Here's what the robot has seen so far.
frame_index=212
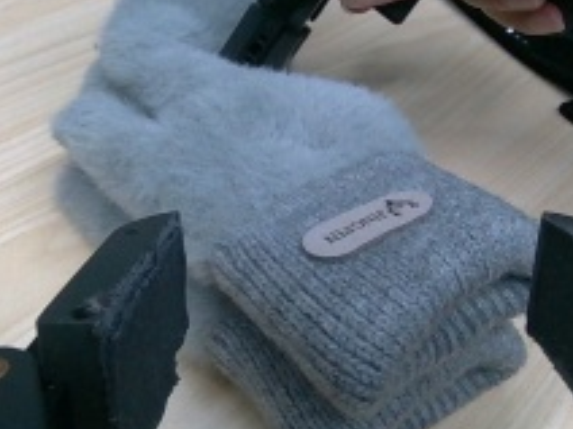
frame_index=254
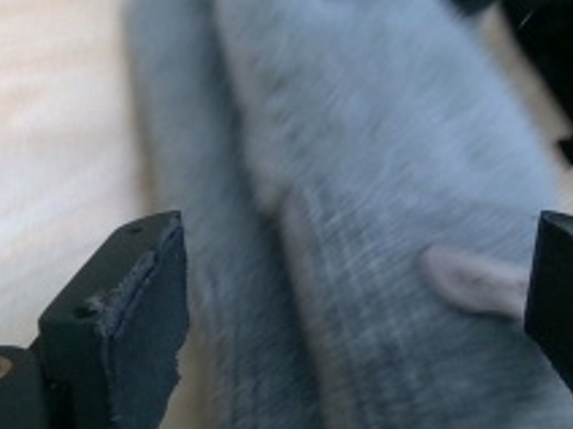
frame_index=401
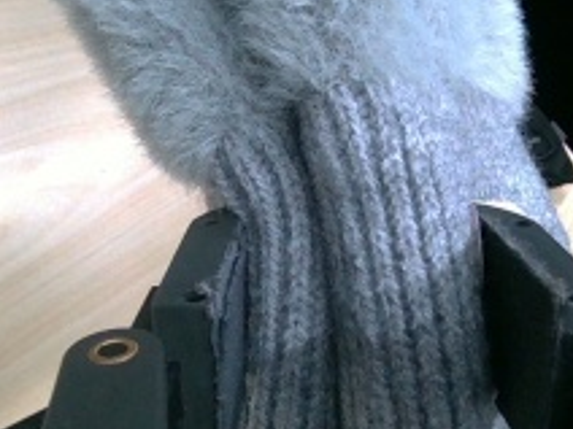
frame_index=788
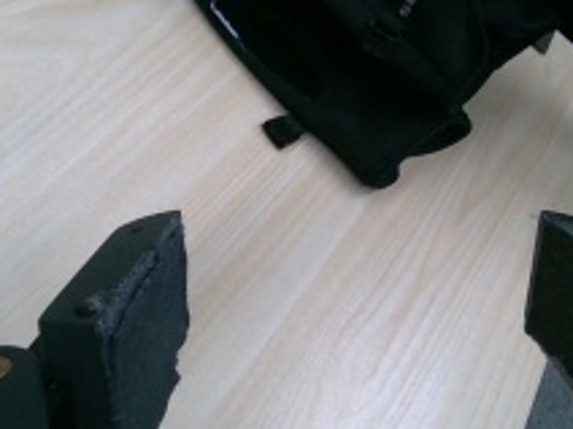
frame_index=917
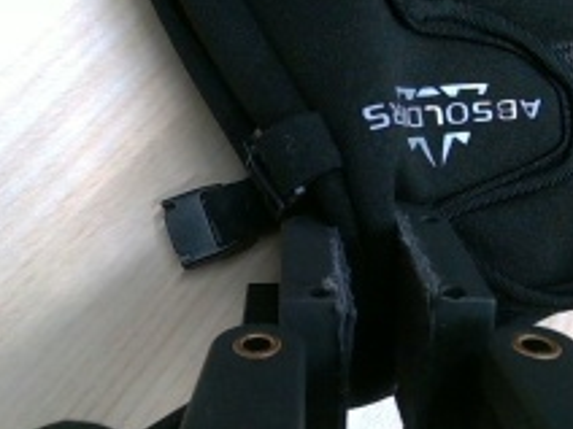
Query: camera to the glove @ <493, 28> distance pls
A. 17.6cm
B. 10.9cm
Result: B. 10.9cm
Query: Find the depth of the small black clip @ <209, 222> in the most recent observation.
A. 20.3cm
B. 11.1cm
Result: B. 11.1cm
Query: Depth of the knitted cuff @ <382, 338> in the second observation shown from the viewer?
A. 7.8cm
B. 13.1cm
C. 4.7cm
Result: B. 13.1cm
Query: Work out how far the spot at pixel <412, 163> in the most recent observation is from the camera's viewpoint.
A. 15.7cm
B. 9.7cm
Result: B. 9.7cm
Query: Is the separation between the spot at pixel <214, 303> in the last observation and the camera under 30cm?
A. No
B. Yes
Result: B. Yes
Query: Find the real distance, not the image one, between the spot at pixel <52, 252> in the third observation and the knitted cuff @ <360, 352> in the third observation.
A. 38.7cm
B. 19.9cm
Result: B. 19.9cm
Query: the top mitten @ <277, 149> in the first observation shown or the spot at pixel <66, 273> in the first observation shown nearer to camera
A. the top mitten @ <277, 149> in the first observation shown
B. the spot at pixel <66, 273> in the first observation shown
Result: A. the top mitten @ <277, 149> in the first observation shown
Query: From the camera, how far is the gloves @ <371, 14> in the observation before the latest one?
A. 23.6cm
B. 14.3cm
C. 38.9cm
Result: A. 23.6cm
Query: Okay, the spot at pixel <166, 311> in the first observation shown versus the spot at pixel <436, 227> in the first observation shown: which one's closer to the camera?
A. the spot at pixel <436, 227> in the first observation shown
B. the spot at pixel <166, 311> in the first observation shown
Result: B. the spot at pixel <166, 311> in the first observation shown
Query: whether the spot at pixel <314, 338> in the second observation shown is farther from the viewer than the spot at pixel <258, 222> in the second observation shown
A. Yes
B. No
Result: B. No
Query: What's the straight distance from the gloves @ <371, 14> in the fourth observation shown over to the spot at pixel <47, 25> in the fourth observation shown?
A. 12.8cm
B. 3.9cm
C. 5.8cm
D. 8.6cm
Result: A. 12.8cm
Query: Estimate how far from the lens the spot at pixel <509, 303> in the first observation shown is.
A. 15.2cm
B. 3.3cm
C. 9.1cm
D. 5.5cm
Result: A. 15.2cm
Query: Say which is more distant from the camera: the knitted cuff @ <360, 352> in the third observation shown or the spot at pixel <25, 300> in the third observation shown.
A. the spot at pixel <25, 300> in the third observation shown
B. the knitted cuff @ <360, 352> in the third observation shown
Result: A. the spot at pixel <25, 300> in the third observation shown
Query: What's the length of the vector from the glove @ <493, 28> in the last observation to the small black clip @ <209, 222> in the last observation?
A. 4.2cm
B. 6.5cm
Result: B. 6.5cm
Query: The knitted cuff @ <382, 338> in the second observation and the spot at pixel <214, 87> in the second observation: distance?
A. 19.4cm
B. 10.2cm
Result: B. 10.2cm
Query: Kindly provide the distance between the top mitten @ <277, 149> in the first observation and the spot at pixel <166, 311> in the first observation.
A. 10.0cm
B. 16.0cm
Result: A. 10.0cm
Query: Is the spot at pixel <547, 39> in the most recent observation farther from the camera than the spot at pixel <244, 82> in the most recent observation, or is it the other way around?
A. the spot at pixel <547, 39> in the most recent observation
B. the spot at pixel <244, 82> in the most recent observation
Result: A. the spot at pixel <547, 39> in the most recent observation
